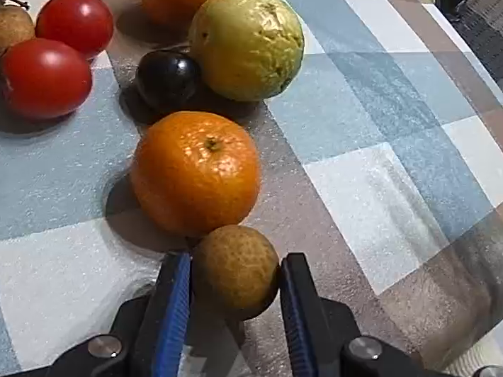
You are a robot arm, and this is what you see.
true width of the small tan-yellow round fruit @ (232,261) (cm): 2.5
